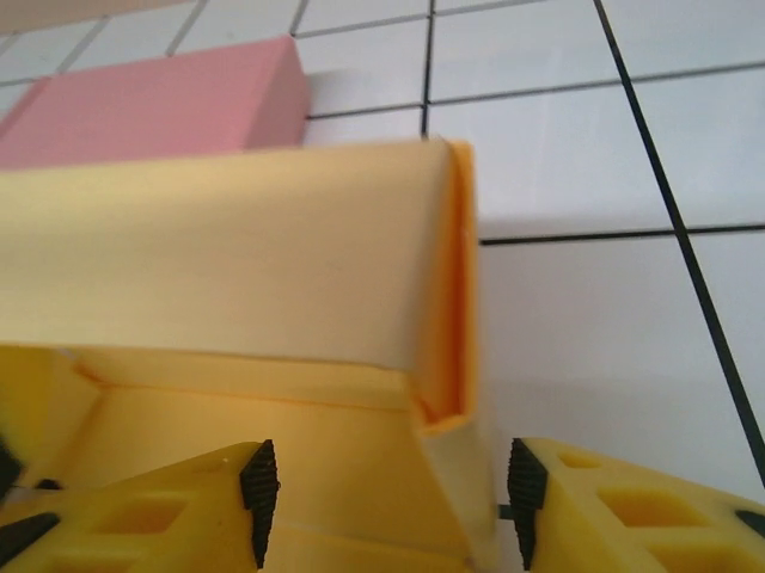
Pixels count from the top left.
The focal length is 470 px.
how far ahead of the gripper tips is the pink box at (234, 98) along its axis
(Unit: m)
0.161 meters
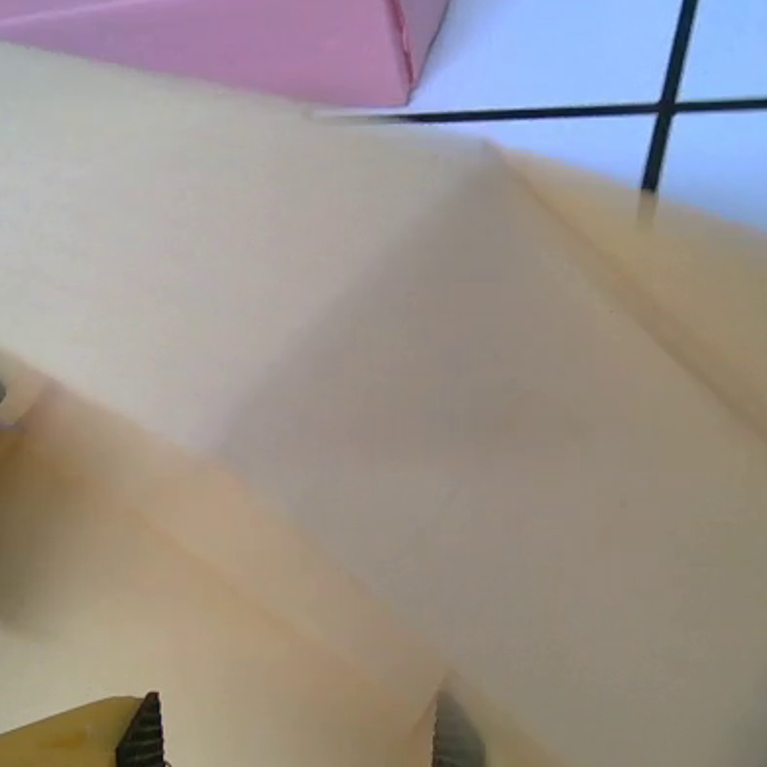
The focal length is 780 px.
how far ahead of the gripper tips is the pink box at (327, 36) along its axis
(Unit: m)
0.169 meters
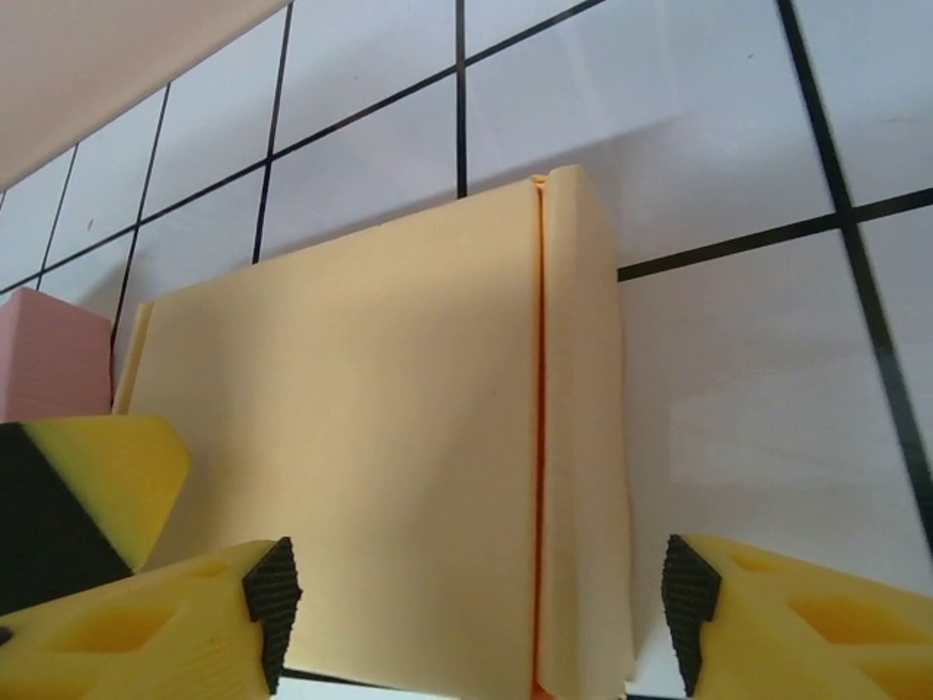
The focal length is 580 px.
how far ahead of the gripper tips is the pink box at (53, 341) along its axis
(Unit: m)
0.157 meters
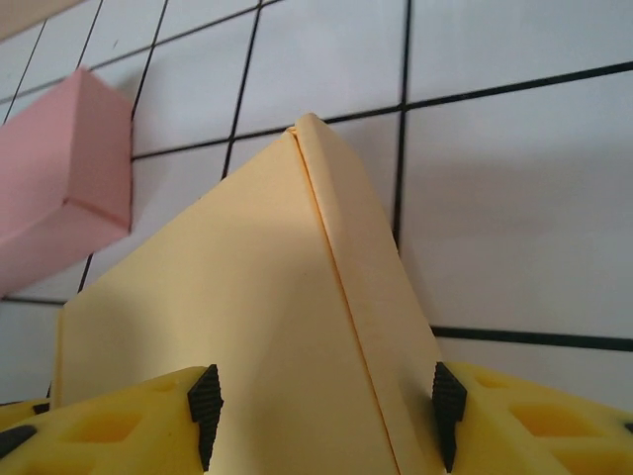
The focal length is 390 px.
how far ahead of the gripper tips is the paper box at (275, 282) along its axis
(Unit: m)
0.026 meters
